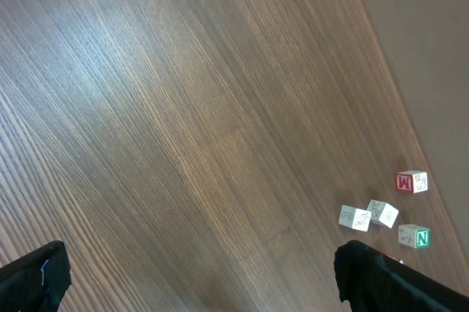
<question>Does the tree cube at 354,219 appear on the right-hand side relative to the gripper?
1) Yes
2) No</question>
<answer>1</answer>
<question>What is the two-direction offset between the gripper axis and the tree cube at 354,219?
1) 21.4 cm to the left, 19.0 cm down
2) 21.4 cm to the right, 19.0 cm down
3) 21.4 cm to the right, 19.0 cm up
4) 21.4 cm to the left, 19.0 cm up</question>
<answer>2</answer>
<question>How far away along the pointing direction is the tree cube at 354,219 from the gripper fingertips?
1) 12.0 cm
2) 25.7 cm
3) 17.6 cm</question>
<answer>2</answer>
